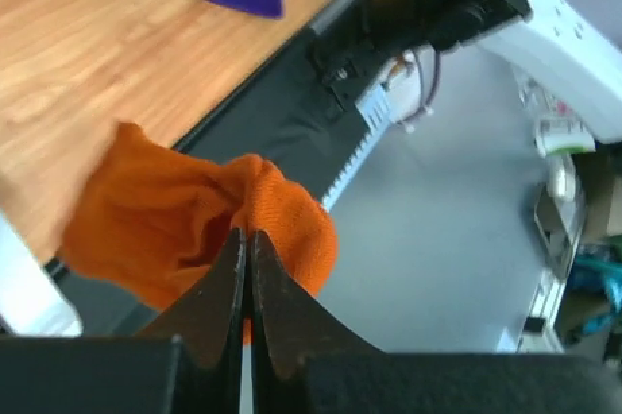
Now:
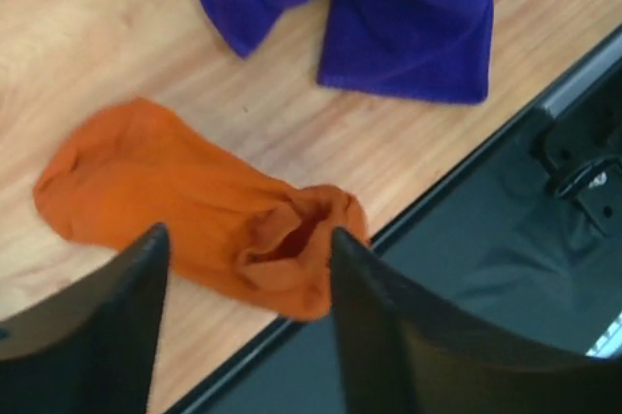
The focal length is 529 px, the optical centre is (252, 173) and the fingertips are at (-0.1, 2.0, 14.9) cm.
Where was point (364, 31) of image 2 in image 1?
out of view
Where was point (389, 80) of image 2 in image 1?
out of view
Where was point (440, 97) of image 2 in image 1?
[257, 12]
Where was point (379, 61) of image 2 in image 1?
out of view
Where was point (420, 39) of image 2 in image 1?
out of view
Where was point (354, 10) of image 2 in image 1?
out of view
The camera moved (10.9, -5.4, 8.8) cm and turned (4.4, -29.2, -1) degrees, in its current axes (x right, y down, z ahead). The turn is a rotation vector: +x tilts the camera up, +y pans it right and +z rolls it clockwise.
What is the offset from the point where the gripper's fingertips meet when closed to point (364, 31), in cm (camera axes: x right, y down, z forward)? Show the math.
In image 1: out of view, so can't triangulate
Estimated depth ~ 26.2 cm
Right of the camera = (x - centre x) * depth / focal length = (364 - 252) * 26.2 / 529 = 5.5 cm
Down from the camera = (y - centre y) * depth / focal length = (31 - 173) * 26.2 / 529 = -7.0 cm
Offset = (right, down, depth) - fingertips = (5.5, -7.0, 26.2) - (-0.1, 2.0, 14.9) = (5.6, -9.0, 11.3) cm
Between the fingers? no
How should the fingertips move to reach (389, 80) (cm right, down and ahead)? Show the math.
In image 1: out of view, so can't triangulate
Estimated depth ~ 27.2 cm
Right of the camera = (x - centre x) * depth / focal length = (389 - 252) * 27.2 / 529 = 7.0 cm
Down from the camera = (y - centre y) * depth / focal length = (80 - 173) * 27.2 / 529 = -4.8 cm
Offset = (right, down, depth) - fingertips = (7.0, -4.8, 27.2) - (-0.1, 2.0, 14.9) = (7.1, -6.8, 12.3) cm
Between the fingers? no
